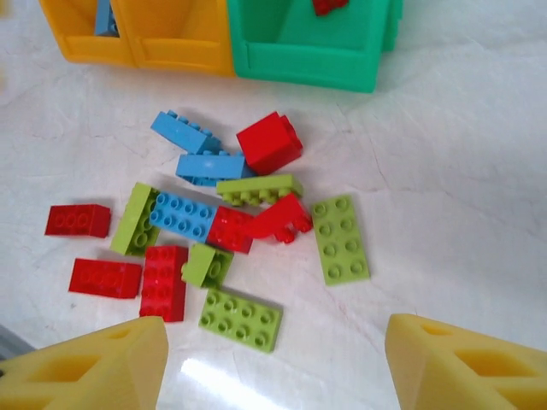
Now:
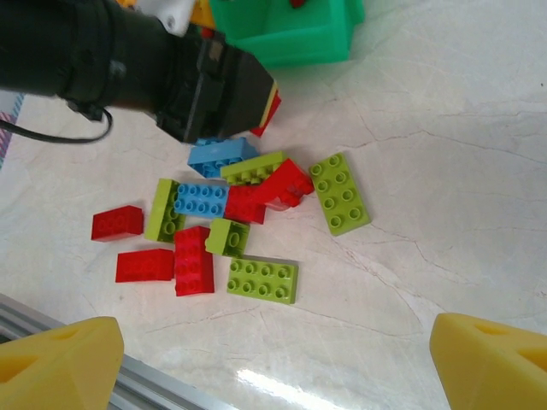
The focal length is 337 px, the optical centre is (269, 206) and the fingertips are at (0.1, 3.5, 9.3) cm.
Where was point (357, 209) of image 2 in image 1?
[358, 263]
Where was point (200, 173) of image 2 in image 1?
[185, 181]
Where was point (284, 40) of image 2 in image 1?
[305, 56]
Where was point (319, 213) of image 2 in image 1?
[314, 257]
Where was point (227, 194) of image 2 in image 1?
[214, 216]
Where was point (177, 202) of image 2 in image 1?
[154, 213]
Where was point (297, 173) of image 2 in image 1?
[299, 212]
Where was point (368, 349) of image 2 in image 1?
out of view
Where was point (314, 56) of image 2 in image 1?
[336, 81]
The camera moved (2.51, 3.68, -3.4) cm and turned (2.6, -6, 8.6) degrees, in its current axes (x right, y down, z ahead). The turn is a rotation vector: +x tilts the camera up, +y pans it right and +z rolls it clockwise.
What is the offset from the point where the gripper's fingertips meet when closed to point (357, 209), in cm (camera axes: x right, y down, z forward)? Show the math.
Match in image 1: (358, 263)
Lens distortion: small
Without the rotation = (358, 263) rotated by (-2.6, 6, -8.6) degrees = (407, 264)
Parallax in y = 264 - 209 = 55 px
Pixels from centre = 264 - 206 = 58 px
Depth = (focal length * move down - pixels from centre * move ahead) / parallax = (337 * 3.68 - 58 * (-3.4)) / 55 = (1240.16 - (-197.2)) / 55 = 1437.36 / 55 = 26.1 cm
Right of the camera = (x - centre x) * depth / focal length = (357 - 269) * 26.1 / 337 = 6.8 cm
Down from the camera = (y - centre y) * depth / focal length = (209 - 206) * 26.1 / 337 = 0.2 cm
Offset = (right, down, depth) - fingertips = (6.8, 0.2, 26.1) - (0.1, 3.5, 9.3) = (6.7, -3.3, 16.8) cm
Between the fingers? no
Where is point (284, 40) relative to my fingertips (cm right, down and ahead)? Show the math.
Match in image 1: (305, 56)
Lens distortion: small
Without the rotation = (305, 56) rotated by (-2.6, 6, -8.6) degrees = (318, 66)
Parallax in x = 318 - 284 = 34 px
Pixels from centre = 318 - 269 = 49 px
Depth = (focal length * move right - pixels from centre * move ahead) / parallax = (337 * 2.51 - 49 * (-3.4)) / 34 = (845.87 - (-166.6)) / 34 = 1012.47 / 34 = 29.8 cm
Right of the camera = (x - centre x) * depth / focal length = (284 - 269) * 29.8 / 337 = 1.3 cm
Down from the camera = (y - centre y) * depth / focal length = (40 - 206) * 29.8 / 337 = -14.7 cm
Offset = (right, down, depth) - fingertips = (1.3, -14.7, 29.8) - (0.1, 3.5, 9.3) = (1.2, -18.2, 20.5) cm
Between the fingers? no
